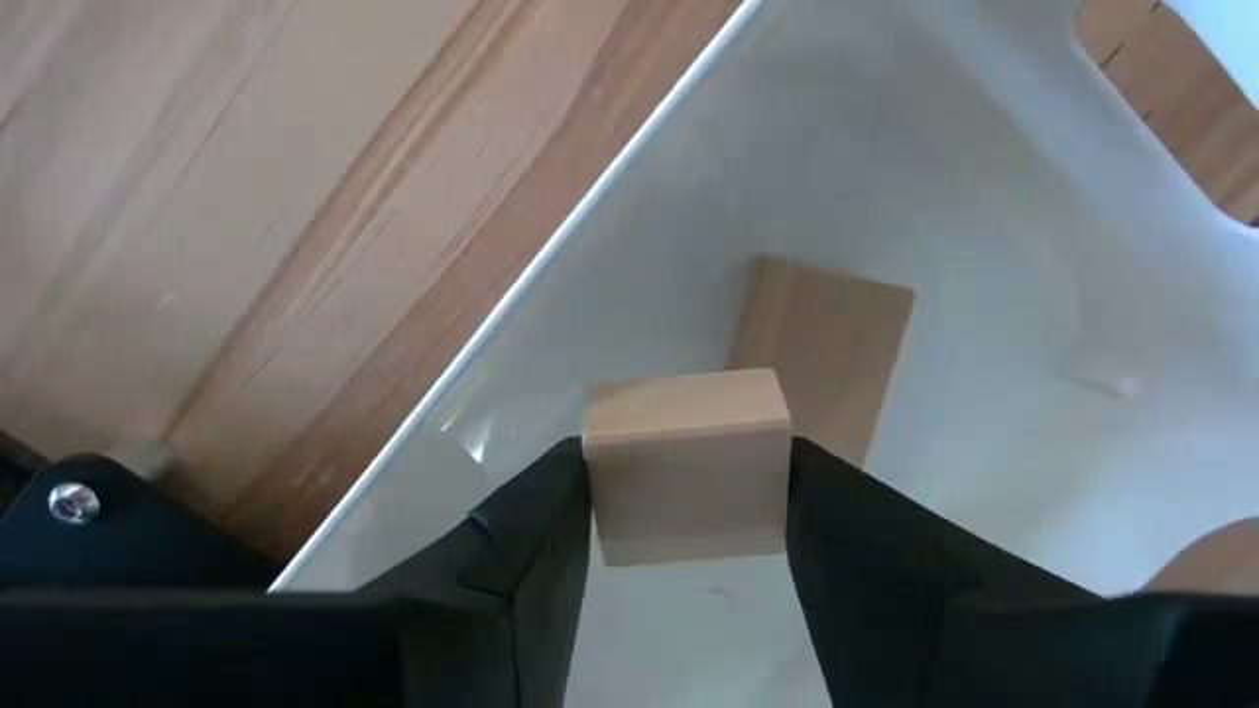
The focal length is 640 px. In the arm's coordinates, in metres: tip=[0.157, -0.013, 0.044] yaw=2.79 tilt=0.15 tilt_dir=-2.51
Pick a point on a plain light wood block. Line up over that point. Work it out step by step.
Plain light wood block: at (683, 433)
Spot straight below the gripper: (692, 471)
Offset right in the picture ~ -0.003 m
Offset up in the picture ~ 0.012 m
Picture right, in the arm's axes = (cos(yaw), sin(yaw)) = (cos(2.79), sin(2.79)) = (-0.939, 0.344)
Picture up, in the arm's axes = (-sin(yaw), cos(yaw)) = (-0.344, -0.939)
Move = offset right * picture right + offset up * picture up = -0.003 * (-0.939, 0.344) + 0.012 * (-0.344, -0.939) = (-0.001, -0.012) m
Goal = tip + move = (0.157, -0.013) + (-0.001, -0.012) = (0.156, -0.025) m
Distance to move = sqrt((-0.001)**2 + (-0.012)**2) = 0.012 m
Lined up before moving (within 0.02 m)? 0.012 < 0.02, so yes
